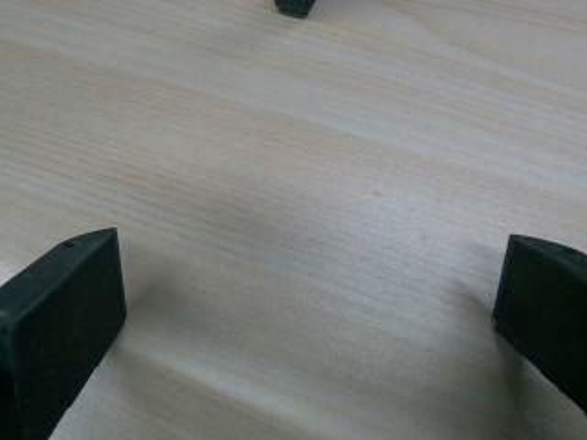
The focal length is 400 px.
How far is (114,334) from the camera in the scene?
8.5cm

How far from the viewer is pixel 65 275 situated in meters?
0.063

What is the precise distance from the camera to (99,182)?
0.114 metres

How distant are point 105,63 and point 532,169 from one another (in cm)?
14.4

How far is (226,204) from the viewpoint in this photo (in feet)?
0.369

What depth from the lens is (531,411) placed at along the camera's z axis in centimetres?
9.3

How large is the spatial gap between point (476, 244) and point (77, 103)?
130 mm

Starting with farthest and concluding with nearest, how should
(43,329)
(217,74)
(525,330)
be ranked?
(217,74), (525,330), (43,329)

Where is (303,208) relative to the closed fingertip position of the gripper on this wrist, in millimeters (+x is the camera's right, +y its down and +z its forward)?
(0, -10, 0)

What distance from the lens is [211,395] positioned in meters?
0.090

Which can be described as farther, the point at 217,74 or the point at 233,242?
the point at 217,74

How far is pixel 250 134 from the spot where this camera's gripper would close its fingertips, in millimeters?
38

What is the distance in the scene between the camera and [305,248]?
0.108 metres

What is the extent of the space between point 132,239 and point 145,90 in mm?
55

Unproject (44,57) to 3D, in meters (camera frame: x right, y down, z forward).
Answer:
(-0.088, -0.058, 0.136)

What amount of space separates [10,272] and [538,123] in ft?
0.532

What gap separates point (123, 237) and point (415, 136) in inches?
3.63

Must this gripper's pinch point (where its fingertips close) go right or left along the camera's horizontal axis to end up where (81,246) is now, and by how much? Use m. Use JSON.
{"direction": "left", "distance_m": 0.042}

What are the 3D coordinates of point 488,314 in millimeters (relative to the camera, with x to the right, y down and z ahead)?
(49, 24, 102)

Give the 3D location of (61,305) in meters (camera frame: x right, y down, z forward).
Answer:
(-0.038, 0.014, 0.062)

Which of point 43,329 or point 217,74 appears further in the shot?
point 217,74

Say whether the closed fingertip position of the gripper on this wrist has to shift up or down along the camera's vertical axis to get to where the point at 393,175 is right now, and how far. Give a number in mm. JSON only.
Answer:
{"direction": "up", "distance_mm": 20}

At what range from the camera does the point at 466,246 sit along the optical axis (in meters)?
0.110

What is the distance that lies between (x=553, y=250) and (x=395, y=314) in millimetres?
38

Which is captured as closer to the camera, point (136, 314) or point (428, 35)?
point (136, 314)

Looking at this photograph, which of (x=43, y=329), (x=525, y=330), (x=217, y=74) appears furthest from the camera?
(x=217, y=74)

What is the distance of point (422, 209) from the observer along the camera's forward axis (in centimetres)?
11.5
